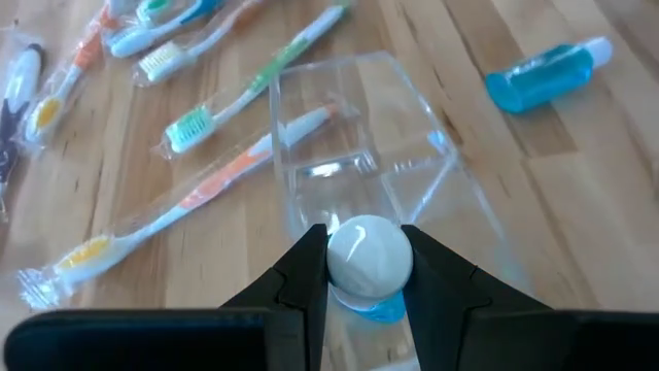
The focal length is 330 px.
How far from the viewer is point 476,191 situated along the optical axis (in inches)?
8.07

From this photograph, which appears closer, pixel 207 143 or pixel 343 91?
pixel 207 143

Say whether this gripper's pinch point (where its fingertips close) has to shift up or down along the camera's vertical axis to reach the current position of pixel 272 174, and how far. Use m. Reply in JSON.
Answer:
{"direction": "up", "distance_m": 0.028}

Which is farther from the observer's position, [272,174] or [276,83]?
[276,83]

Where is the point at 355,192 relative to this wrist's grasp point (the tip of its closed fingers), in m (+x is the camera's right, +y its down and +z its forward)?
(0.004, -0.017, 0.092)

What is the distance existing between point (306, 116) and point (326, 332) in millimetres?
133

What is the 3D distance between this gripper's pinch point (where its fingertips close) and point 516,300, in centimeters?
5.4

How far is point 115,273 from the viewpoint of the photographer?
7.02 inches

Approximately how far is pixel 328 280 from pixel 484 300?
41 millimetres

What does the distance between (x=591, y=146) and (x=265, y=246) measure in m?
0.224

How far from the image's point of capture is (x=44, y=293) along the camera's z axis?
16.9 centimetres

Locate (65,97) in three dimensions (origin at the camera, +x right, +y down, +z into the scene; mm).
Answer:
(-185, -63, 229)

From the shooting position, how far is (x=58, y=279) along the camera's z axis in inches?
6.69

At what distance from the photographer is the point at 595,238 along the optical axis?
193 millimetres

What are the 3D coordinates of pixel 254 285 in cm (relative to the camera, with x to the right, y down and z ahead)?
(-1.5, 2.0, 6.7)

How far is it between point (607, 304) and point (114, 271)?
26.5cm

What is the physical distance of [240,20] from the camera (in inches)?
10.64

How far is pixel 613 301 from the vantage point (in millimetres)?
177

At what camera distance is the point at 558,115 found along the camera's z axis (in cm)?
23.4

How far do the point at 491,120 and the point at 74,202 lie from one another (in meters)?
0.272

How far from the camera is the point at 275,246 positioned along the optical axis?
18.7 cm

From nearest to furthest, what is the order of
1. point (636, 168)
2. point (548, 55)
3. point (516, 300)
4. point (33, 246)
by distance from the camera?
1. point (516, 300)
2. point (33, 246)
3. point (636, 168)
4. point (548, 55)

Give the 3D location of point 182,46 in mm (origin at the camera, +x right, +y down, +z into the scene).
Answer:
(-111, -105, 246)

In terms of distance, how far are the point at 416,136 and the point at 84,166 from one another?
0.697 ft

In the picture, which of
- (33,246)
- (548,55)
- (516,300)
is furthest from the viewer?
(548,55)

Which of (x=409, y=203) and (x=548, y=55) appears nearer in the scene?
(x=409, y=203)

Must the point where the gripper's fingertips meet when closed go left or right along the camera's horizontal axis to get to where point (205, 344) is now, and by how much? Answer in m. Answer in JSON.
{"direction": "left", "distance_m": 0.024}
